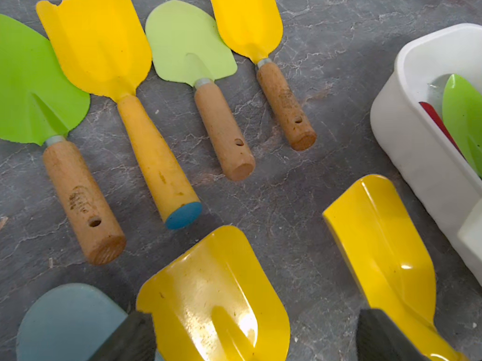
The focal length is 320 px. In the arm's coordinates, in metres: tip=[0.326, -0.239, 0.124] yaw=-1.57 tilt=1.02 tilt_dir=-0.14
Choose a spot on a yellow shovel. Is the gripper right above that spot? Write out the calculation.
Yellow shovel: pixel (211, 300)
Going straight down, the gripper lands at: (211, 339)
Offset right in the picture ~ -0.002 m
Offset up in the picture ~ 0.019 m
Picture right, in the arm's axes = (cos(yaw), sin(yaw)) = (cos(-1.57), sin(-1.57)) = (0.001, -1.000)
Picture up, in the arm's axes = (-sin(yaw), cos(yaw)) = (1.000, 0.001)
Move = offset right * picture right + offset up * picture up = -0.002 * (0.001, -1.000) + 0.019 * (1.000, 0.001) = (0.019, 0.002) m
New position = tip + move = (0.326, -0.239) + (0.019, 0.002) = (0.345, -0.237) m
Distance to move = sqrt(0.019**2 + 0.002**2) = 0.019 m
Lined up (within 0.02 m)? 0.019 < 0.02, so yes
